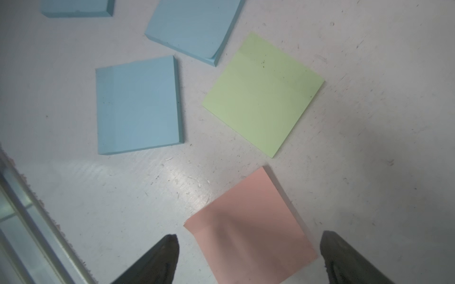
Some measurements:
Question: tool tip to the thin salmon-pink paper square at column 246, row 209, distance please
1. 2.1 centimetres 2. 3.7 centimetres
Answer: 2.

